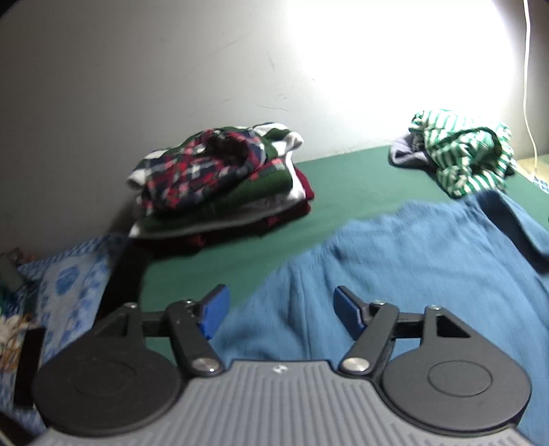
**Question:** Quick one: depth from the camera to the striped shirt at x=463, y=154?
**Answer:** 339 millimetres

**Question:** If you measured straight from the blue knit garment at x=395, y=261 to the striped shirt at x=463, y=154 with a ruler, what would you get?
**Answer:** 245 millimetres

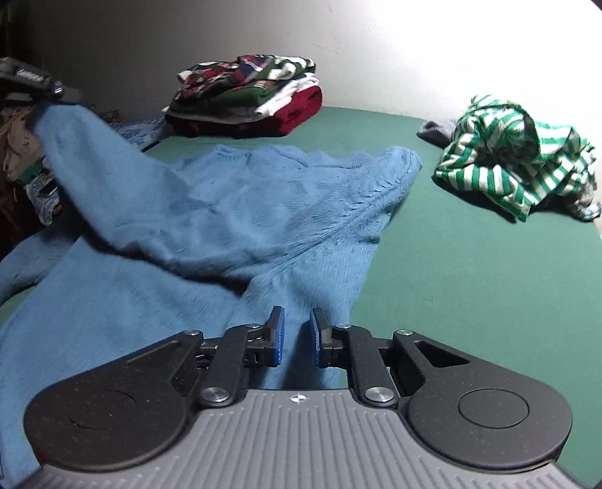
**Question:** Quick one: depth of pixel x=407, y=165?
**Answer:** 247 millimetres

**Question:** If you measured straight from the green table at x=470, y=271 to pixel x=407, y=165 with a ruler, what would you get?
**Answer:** 114 millimetres

